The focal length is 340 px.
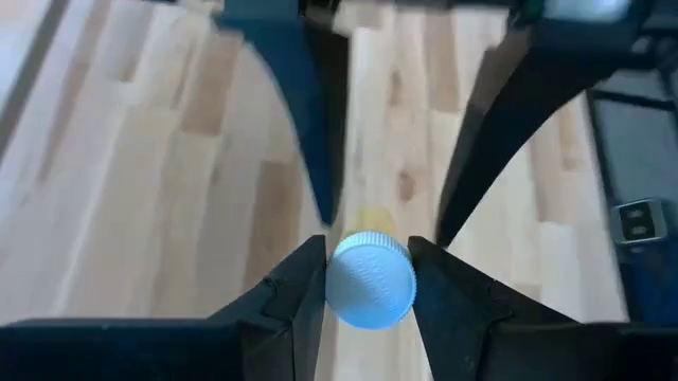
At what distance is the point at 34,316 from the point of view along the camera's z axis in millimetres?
264

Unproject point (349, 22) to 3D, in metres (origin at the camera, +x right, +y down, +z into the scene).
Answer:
(0.010, -0.209, 0.419)

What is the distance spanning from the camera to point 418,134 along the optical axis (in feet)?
1.27

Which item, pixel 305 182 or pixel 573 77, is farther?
pixel 305 182

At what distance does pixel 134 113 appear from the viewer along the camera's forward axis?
33.0 cm

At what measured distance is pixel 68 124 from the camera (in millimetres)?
314

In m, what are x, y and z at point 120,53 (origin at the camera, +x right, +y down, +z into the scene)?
(-0.225, -0.143, 0.346)

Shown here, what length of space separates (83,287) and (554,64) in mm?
345

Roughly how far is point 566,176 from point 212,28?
1.466 feet

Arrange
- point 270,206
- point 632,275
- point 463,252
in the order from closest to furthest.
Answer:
point 270,206 < point 463,252 < point 632,275

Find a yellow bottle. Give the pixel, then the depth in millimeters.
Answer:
[369,277], 90 millimeters

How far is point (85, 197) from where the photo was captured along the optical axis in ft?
0.98

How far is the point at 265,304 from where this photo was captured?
0.208ft

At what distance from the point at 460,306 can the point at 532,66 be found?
0.224 feet

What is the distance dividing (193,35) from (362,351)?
0.37 m

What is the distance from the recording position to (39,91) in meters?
0.32

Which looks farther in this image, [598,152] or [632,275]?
[598,152]

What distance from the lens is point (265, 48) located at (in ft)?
0.31
